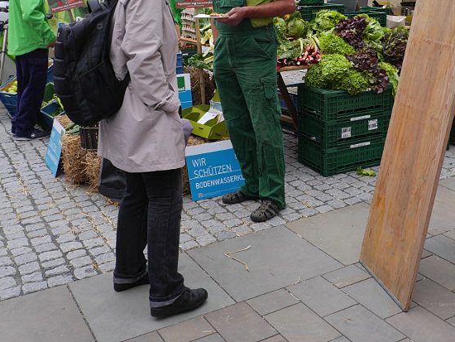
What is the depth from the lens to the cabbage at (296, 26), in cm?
586.7
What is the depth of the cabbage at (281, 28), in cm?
584.6
